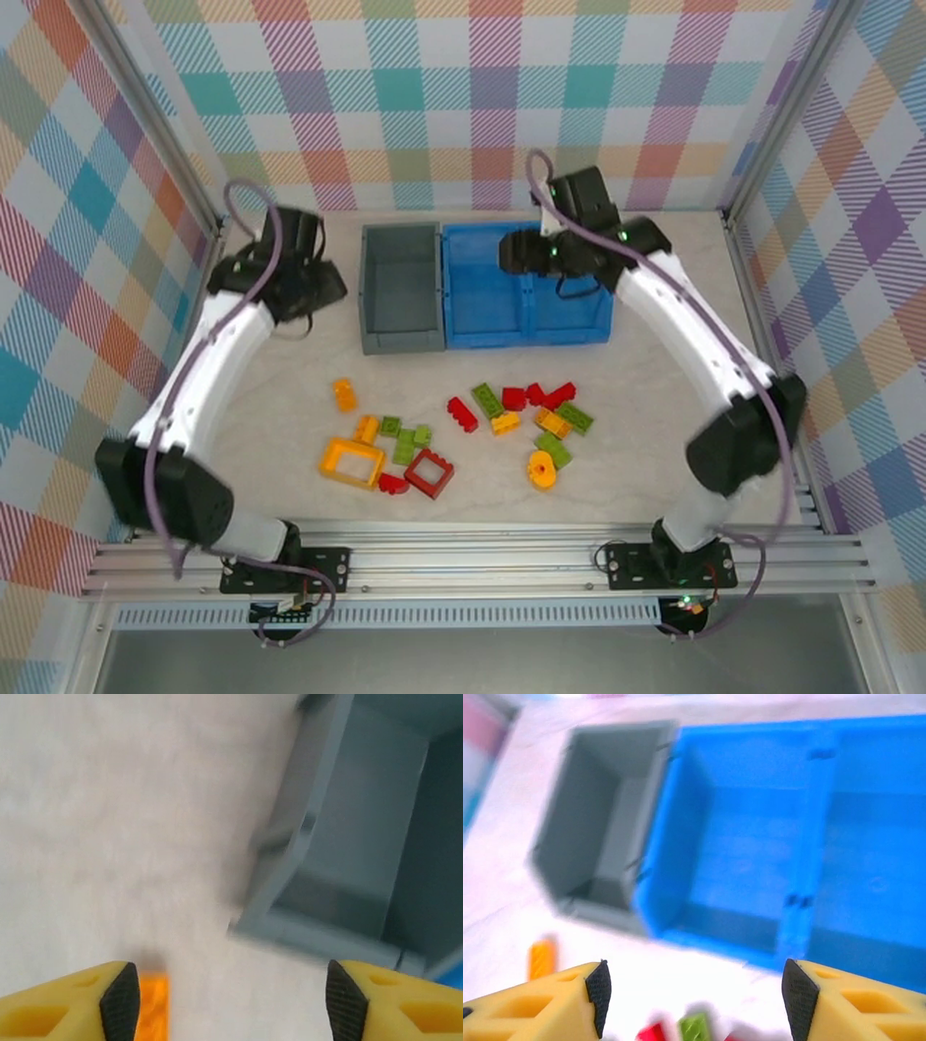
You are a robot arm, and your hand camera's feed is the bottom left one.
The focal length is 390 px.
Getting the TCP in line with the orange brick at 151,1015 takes 0.06 metres left and 0.17 metres down.
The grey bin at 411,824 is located 0.32 metres from the end effector's fingertips.
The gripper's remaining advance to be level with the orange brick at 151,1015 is 0.13 metres.
